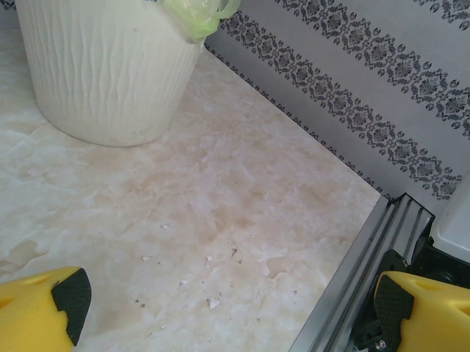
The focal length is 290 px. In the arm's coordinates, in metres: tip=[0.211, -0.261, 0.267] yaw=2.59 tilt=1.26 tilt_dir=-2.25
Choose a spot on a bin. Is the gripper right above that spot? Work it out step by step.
Bin: at (110, 73)
Going straight down, the gripper lands: below the picture
Error right in the picture ≈ -0.110 m
Error up in the picture ≈ 0.281 m
Picture right, in the arm's axes = (cos(yaw), sin(yaw)) = (cos(2.59), sin(2.59)) = (-0.852, 0.524)
Picture up, in the arm's axes = (-sin(yaw), cos(yaw)) = (-0.524, -0.852)
Move = error right · picture right + error up · picture up = -0.110 · (-0.852, 0.524) + 0.281 · (-0.524, -0.852) = (-0.054, -0.297) m
Goal = tip + move = (0.211, -0.261) + (-0.054, -0.297) = (0.157, -0.558) m
Distance to move = √((-0.054)² + (-0.297)²) = 0.302 m
Lined up (within 0.02 m)? 0.302 ≥ 0.02, so no
